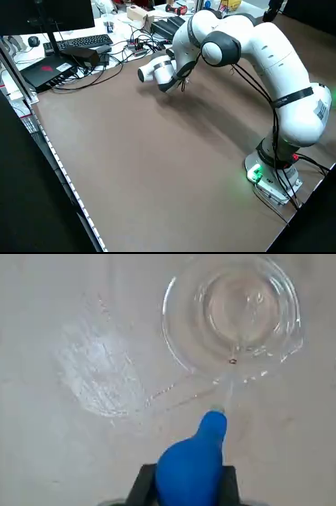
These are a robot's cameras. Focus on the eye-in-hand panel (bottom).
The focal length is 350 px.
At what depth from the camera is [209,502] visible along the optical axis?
13.6 centimetres

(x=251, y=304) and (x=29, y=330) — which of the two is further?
(x=29, y=330)

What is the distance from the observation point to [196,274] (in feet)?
1.114

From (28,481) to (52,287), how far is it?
23.6 cm

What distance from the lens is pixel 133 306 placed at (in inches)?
14.37

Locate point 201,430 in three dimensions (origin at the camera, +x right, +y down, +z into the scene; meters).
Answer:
(0.016, 0.024, 0.166)

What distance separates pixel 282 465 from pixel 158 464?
0.253 meters

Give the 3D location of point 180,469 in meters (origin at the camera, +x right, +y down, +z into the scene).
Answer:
(0.005, 0.035, 0.139)

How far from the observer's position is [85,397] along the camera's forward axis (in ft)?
1.324

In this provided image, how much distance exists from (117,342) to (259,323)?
0.151 meters

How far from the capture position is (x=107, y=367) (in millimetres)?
388

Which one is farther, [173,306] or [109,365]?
[109,365]

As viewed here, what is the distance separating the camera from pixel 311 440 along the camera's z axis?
346mm

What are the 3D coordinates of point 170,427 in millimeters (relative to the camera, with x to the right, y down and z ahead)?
(3, 51, 384)

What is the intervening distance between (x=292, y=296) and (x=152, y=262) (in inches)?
5.62

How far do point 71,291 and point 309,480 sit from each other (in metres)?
0.319

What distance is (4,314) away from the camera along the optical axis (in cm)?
40.7

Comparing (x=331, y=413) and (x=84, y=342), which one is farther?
(x=84, y=342)

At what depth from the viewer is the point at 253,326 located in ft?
1.099

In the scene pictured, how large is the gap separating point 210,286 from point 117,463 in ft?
0.732

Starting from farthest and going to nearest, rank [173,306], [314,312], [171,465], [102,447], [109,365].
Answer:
[102,447] → [109,365] → [173,306] → [314,312] → [171,465]

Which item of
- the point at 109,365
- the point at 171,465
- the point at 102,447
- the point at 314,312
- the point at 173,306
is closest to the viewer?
the point at 171,465

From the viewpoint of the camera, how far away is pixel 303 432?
0.346 m
